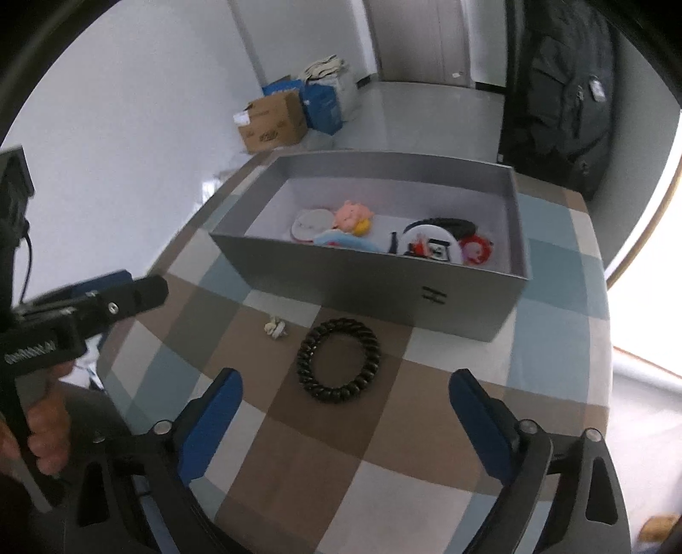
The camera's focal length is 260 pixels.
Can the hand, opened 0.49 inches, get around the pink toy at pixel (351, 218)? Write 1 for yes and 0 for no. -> 0
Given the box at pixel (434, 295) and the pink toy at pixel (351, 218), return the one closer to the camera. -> The box
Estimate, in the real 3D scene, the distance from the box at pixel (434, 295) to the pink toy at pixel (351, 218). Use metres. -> 0.099 metres
